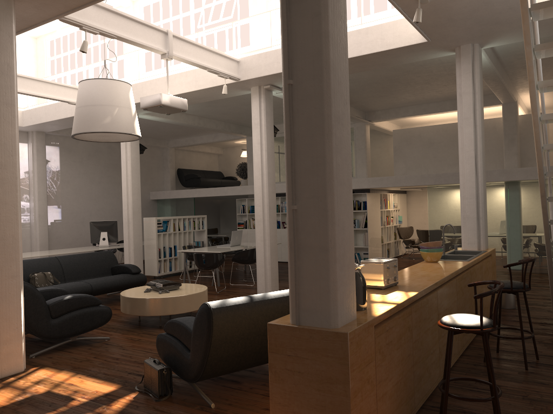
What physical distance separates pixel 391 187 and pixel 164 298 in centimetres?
982

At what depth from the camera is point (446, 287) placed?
5.82 meters

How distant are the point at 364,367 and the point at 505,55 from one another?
958cm

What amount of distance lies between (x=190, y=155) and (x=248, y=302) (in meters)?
19.3

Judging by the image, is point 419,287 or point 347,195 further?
point 419,287

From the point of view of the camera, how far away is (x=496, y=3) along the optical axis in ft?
23.3

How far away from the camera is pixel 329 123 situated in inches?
138

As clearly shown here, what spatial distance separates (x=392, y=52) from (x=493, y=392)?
685cm

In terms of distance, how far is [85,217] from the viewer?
18495mm

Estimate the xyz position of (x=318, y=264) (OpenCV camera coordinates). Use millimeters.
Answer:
(313, 424, 3533)

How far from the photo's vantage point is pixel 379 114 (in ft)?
54.0

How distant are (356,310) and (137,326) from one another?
5778mm

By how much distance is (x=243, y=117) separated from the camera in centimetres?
1702

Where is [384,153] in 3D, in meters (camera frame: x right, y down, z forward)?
(4.64, -2.28, 20.50)

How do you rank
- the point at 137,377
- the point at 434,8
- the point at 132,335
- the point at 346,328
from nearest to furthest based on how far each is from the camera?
the point at 346,328 → the point at 137,377 → the point at 434,8 → the point at 132,335

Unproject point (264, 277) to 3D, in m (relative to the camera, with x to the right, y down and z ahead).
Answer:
(-0.29, 1.68, 11.40)

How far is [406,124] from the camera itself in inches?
773

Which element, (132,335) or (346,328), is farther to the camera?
(132,335)

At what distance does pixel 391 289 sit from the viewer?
5047mm

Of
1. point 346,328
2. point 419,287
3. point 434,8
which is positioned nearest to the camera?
point 346,328

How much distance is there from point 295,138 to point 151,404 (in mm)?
3384

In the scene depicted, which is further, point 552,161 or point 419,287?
point 552,161

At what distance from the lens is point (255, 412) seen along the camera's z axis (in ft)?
15.9
